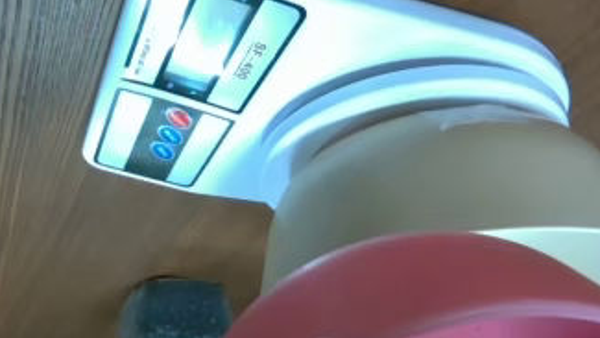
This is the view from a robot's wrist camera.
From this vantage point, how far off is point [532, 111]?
25.7 centimeters.

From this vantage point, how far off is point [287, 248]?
24.1 centimeters.

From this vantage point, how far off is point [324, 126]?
25.8 centimeters.

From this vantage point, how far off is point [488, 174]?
21.4 centimeters.

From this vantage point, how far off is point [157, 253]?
45.7 centimeters.

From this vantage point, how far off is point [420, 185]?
21.6 centimeters.

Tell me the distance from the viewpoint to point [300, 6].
21.8 centimeters.

